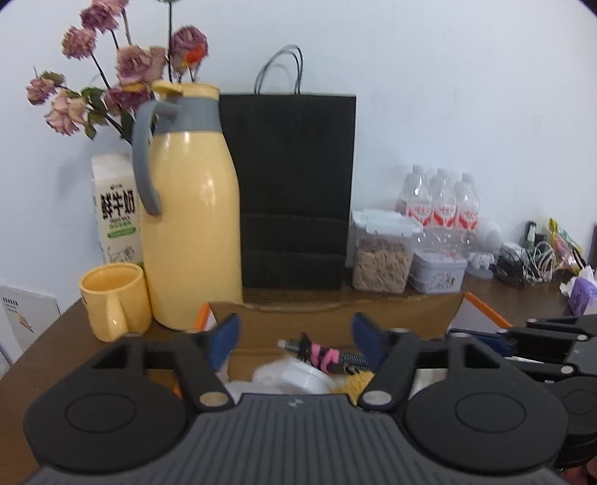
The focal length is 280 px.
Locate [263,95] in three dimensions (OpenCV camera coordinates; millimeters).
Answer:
(-52, -245, 396)

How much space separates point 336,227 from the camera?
44.8 cm

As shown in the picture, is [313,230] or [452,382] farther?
[313,230]

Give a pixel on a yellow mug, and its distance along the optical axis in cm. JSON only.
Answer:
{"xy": [112, 299], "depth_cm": 26.3}

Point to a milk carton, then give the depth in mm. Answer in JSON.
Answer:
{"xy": [116, 209], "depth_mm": 368}

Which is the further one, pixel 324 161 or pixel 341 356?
pixel 324 161

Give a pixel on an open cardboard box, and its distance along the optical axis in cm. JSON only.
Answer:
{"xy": [336, 312], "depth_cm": 29.9}

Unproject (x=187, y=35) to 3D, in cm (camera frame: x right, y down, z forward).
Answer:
(-15.2, -29.9, 28.3)

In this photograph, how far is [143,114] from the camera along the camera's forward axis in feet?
0.736

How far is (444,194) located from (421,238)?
0.365 feet

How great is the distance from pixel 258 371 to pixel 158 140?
0.273 m

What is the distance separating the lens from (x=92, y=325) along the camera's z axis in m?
0.281

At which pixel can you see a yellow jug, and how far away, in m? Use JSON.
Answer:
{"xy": [187, 209], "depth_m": 0.294}

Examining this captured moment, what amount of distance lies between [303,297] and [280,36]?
50.7cm

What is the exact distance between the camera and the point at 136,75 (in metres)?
0.275

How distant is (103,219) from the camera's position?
356mm

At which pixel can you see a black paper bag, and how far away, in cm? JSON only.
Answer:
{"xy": [295, 190], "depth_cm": 43.5}

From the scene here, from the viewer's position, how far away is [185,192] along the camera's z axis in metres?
0.288

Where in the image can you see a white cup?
(306, 379)

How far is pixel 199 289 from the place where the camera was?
327 mm

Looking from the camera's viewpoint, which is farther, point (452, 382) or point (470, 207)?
point (470, 207)

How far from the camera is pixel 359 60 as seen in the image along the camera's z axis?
18.03 inches

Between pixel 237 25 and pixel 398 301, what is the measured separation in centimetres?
58.1
